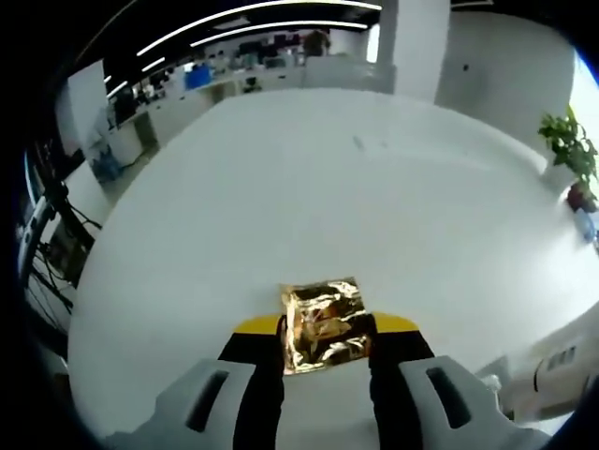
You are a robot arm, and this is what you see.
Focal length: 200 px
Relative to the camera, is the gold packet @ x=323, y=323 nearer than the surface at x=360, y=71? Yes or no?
Yes
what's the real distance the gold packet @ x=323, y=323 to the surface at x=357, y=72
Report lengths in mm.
1011
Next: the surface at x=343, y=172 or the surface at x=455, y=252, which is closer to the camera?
surface at x=455, y=252
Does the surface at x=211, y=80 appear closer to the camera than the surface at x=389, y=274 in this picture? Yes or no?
No
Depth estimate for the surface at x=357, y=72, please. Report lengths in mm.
707
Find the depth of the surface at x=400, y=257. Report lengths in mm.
165
